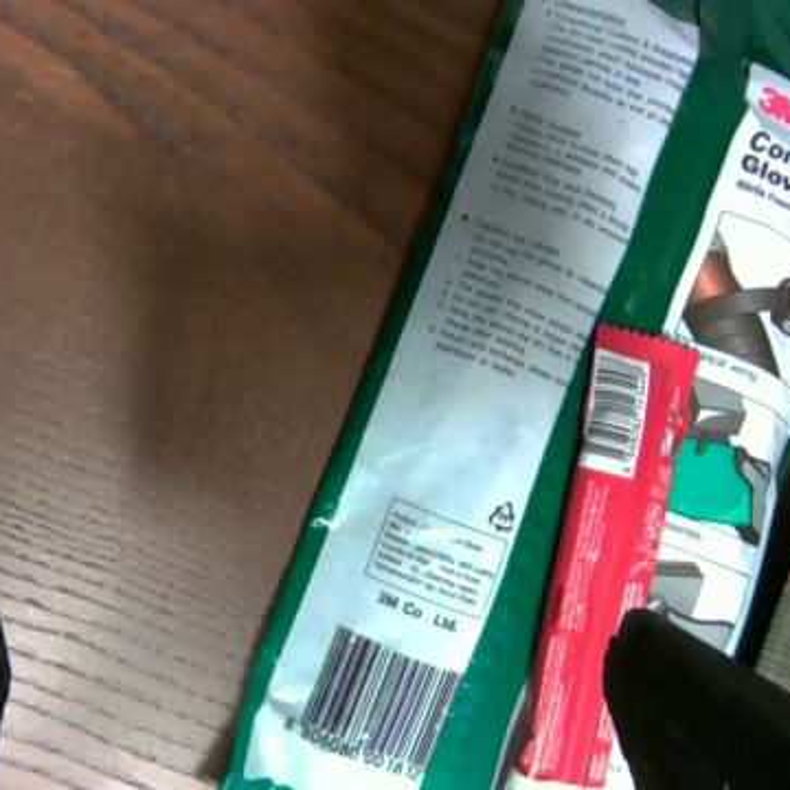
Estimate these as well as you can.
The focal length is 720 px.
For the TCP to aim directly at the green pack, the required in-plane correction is 0.110 m right and 0.049 m up.
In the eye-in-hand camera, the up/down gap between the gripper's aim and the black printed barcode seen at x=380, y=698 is 0.086 m down.
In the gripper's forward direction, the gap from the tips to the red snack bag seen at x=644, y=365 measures 0.109 m.
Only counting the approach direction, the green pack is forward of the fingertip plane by 0.141 m.
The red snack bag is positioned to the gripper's right.
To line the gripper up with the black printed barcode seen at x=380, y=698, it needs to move 0.022 m right.
